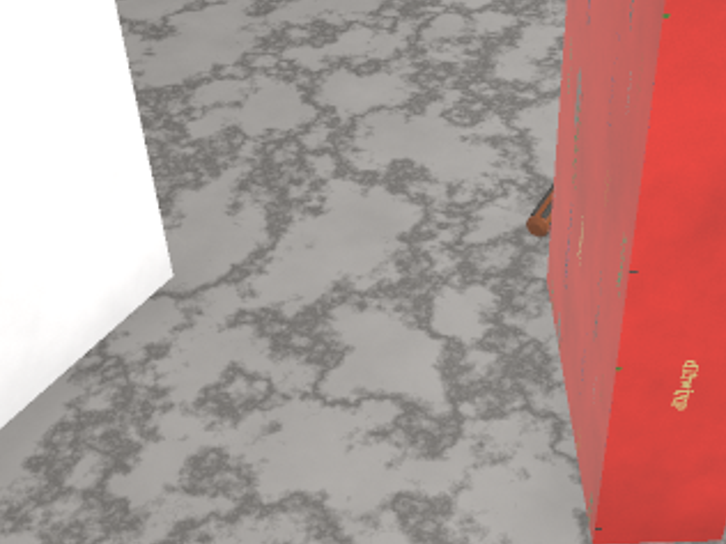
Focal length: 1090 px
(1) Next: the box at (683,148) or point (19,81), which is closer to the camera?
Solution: The box at (683,148)
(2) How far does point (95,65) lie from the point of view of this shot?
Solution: 58.2 centimetres
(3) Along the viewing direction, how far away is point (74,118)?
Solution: 58.2 centimetres
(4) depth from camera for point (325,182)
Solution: 77.1 centimetres
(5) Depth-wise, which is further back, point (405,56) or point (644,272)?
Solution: Point (405,56)
